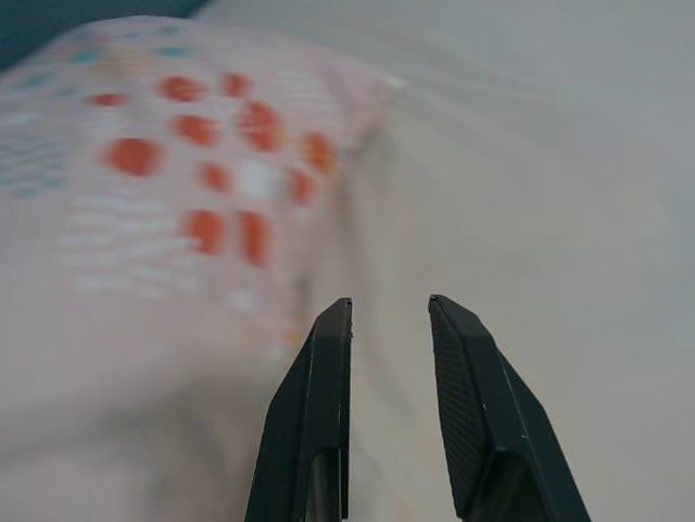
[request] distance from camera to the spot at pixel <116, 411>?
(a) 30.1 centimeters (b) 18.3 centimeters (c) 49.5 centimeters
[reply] b
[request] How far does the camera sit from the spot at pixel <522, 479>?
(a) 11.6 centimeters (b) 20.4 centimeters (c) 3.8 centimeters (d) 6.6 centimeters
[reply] d
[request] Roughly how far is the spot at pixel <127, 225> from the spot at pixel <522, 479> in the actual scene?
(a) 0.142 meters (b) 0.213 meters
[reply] b
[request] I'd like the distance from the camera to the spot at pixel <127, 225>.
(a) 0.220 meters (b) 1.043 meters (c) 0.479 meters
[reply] a
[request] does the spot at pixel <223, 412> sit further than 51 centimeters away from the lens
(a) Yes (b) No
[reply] b
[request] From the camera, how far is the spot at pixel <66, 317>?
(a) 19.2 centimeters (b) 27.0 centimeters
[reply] a
